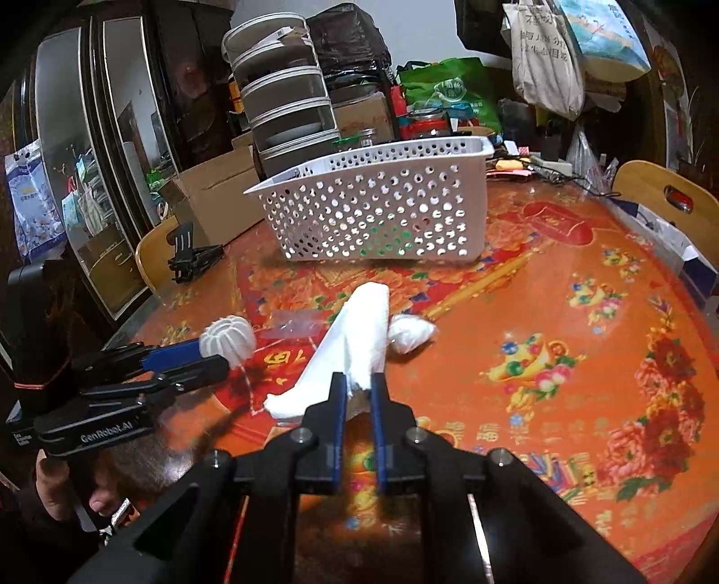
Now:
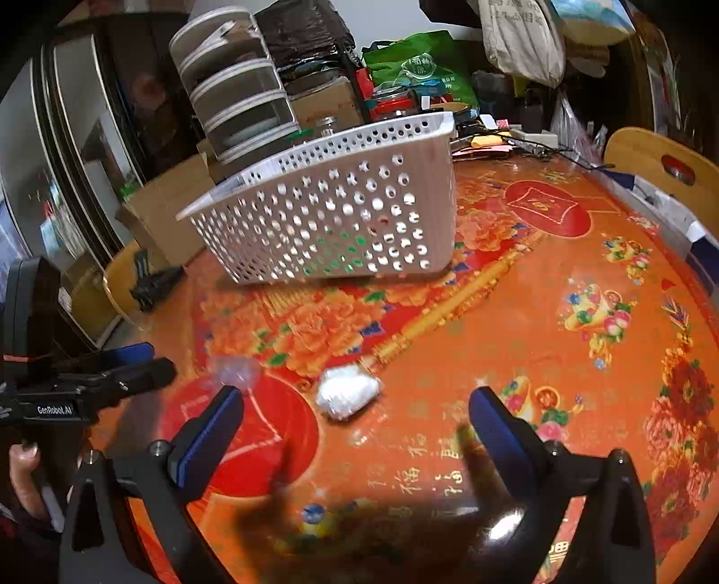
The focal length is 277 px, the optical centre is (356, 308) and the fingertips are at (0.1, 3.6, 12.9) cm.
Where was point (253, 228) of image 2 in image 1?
[308, 212]
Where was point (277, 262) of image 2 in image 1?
[336, 241]
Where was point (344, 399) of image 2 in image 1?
[411, 334]
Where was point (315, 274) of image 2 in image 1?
[369, 255]
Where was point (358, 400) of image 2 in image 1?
[419, 339]
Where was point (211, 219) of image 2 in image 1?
[270, 200]
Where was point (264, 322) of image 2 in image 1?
[319, 291]
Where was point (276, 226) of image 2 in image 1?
[330, 213]
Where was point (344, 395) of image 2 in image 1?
[411, 332]
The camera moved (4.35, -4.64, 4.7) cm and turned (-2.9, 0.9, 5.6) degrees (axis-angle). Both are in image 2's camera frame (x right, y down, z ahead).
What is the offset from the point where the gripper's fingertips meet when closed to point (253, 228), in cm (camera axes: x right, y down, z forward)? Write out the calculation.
Match in image 1: (308, 212)
Lens distortion: too large to triangulate
Depth by eye ≈ 23.9 cm
Right of the camera ≈ -9.7 cm
Down from the camera ≈ -7.4 cm
Offset = (right, down, depth) - fingertips = (-9.7, -7.4, 23.9) - (0.1, 3.6, 12.9) = (-9.8, -11.0, 11.0) cm
Would closing now pinch that exact spot? no
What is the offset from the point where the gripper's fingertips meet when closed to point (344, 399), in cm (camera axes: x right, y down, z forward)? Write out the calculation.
Match in image 1: (411, 334)
Lens distortion: small
Corrected for the turn = (411, 334) rotated by (2.9, -0.9, -5.6) degrees = (408, 315)
Disparity in y = 315 - 399 = -84 px
Pixels from centre = 315 - 308 = 7 px
Depth = (focal length · move down - pixels from centre · move ahead) / disparity = (277 · (-4.64) - 7 · 4.7) / (-84) = (-1285.28 - 32.9) / (-84) = -1318.18 / (-84) = 15.7 cm
Right of the camera = (x - centre x) · depth / focal length = (344 - 356) · 15.7 / 277 = -0.7 cm
Down from the camera = (y - centre y) · depth / focal length = (399 - 308) · 15.7 / 277 = 5.2 cm
Offset = (right, down, depth) - fingertips = (-0.7, 5.2, 15.7) - (0.1, 3.6, 12.9) = (-0.8, 1.6, 2.8) cm
Would closing now pinch that exact spot? no
